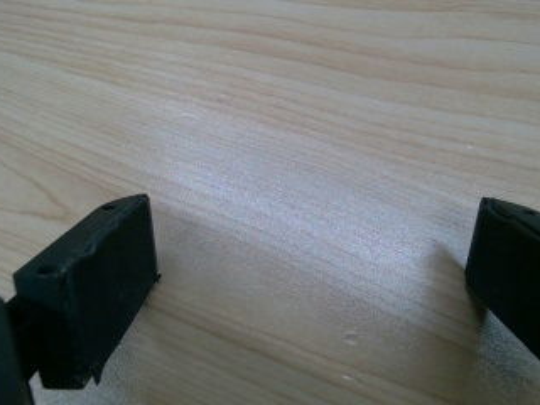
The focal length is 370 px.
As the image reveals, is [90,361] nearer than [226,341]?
Yes

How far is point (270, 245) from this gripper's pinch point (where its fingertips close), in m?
0.015

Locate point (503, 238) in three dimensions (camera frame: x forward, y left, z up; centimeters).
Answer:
(7.5, -4.9, -0.8)

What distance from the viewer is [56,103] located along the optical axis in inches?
5.01

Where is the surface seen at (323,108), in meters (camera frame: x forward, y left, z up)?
(0.123, -0.018, 0.032)

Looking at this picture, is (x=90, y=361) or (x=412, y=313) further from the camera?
(x=412, y=313)

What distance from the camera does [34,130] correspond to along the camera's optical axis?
12.2 centimetres

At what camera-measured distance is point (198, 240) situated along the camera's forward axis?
0.340 feet

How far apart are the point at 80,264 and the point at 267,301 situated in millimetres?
48

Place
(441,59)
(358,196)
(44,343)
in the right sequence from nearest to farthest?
(44,343) → (358,196) → (441,59)

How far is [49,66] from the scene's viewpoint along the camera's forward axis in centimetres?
13.5

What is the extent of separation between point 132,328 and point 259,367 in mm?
34

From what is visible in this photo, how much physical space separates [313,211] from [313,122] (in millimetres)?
33

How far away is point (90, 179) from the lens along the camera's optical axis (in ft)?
0.371

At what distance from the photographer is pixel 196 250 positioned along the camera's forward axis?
0.335ft

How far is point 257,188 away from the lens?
0.111 meters

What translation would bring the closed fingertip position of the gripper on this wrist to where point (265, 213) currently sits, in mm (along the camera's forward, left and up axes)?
(-5, 13, 5)

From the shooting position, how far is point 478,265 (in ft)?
0.272

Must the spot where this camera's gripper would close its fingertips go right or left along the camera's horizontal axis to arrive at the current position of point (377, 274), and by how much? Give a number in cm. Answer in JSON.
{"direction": "right", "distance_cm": 1.7}

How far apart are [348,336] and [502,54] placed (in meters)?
0.119

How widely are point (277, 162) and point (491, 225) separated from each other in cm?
6.1

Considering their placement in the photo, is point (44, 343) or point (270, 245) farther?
point (270, 245)

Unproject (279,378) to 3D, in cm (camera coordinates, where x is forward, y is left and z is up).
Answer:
(8.7, -0.2, -4.2)

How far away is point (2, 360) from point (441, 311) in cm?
9.1

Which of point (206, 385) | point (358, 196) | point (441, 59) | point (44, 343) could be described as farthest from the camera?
point (441, 59)

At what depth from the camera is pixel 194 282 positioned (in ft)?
0.322

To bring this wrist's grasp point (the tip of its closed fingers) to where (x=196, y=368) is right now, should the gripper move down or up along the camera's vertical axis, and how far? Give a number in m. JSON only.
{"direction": "down", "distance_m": 0.032}
